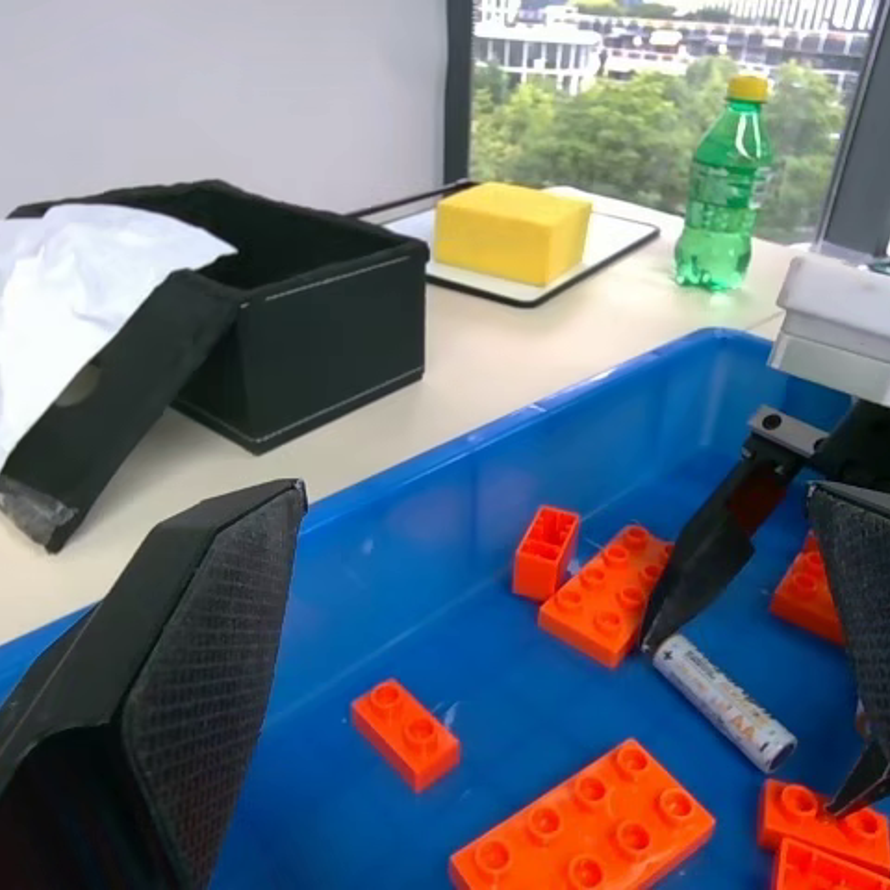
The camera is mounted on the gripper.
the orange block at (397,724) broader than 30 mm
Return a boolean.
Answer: False
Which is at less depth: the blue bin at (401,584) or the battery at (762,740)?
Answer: battery
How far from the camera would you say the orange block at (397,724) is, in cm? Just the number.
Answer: 20.7
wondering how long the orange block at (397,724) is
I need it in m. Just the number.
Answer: 0.031
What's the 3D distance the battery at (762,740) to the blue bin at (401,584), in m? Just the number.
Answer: 0.118
